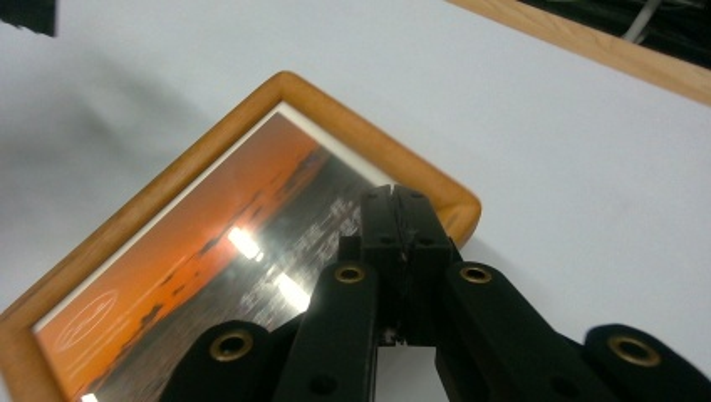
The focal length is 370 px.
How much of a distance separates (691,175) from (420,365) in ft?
0.679

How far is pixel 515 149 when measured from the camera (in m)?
0.233

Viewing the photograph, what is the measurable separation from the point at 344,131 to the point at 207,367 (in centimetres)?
11.8

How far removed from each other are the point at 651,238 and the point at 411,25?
0.796 ft

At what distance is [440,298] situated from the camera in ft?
0.246

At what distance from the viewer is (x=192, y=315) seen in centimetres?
13.8

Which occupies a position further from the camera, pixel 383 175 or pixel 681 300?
pixel 681 300

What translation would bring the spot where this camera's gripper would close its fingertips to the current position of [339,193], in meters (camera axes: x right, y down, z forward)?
(-0.015, -0.009, 0.036)

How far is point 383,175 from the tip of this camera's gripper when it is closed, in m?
0.040

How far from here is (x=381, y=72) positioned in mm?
281

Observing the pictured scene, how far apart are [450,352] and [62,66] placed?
0.358m

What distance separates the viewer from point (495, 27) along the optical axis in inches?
12.64

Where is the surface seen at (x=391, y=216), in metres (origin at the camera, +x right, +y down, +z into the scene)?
(0.009, 0.004, 0.089)

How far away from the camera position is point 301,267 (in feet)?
0.454

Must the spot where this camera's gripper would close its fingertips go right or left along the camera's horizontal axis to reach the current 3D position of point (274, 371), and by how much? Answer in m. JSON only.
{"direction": "left", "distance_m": 0.022}

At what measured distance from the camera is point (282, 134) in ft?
0.544

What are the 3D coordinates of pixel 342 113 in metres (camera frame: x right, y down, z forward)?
(-0.005, -0.038, 0.160)

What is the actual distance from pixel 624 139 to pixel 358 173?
0.654ft

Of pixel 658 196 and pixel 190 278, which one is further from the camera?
pixel 658 196

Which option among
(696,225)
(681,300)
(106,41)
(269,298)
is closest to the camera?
(269,298)

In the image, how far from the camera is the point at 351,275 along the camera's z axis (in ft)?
0.244

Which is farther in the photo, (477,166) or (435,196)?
(477,166)

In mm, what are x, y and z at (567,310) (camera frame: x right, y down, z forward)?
(101, 52, 172)

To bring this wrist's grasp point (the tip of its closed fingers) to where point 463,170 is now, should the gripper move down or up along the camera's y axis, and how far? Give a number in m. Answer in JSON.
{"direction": "up", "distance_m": 0.025}

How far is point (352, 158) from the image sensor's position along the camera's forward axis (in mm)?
154

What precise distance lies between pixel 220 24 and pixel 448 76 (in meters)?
0.206

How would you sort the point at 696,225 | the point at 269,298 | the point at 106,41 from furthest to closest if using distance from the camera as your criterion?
the point at 106,41 > the point at 696,225 > the point at 269,298
